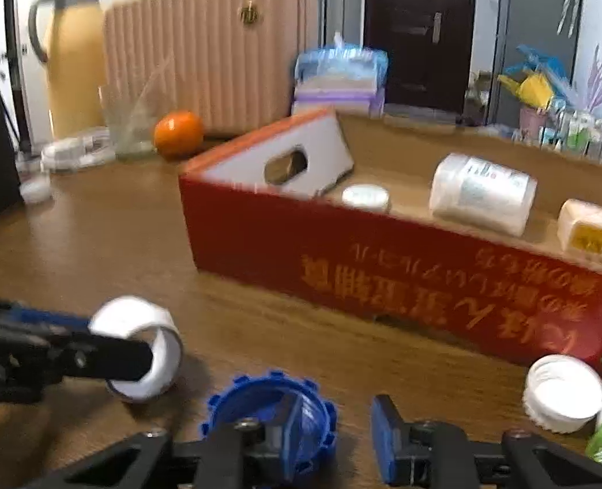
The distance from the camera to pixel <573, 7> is 205.9 centimetres.
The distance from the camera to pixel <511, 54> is 241.1 centimetres.
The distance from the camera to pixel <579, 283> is 16.3 centimetres.
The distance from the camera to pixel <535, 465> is 6.6 centimetres.
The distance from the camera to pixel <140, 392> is 17.6 centimetres.
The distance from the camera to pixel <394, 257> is 20.7 centimetres.
